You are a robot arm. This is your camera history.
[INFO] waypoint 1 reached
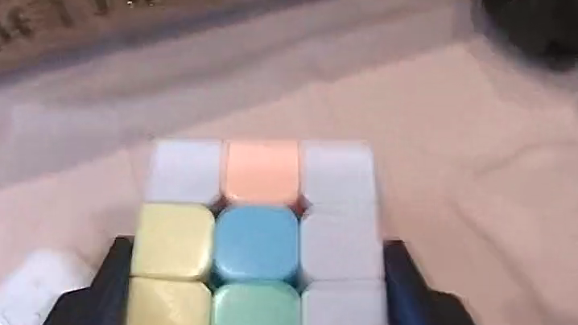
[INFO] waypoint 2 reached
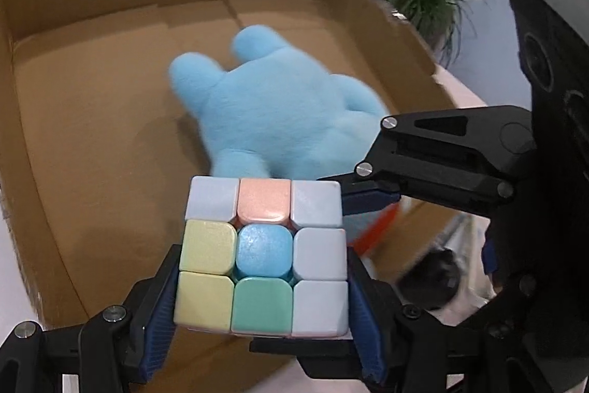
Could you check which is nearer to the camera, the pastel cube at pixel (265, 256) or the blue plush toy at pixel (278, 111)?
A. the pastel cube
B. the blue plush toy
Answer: A
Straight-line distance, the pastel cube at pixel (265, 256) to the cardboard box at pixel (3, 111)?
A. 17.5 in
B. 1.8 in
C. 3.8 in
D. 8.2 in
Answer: D
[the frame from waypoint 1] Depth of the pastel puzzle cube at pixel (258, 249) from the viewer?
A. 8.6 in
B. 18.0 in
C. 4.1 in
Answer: C
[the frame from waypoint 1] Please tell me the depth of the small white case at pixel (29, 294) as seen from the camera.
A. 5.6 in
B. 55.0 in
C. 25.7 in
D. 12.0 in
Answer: A
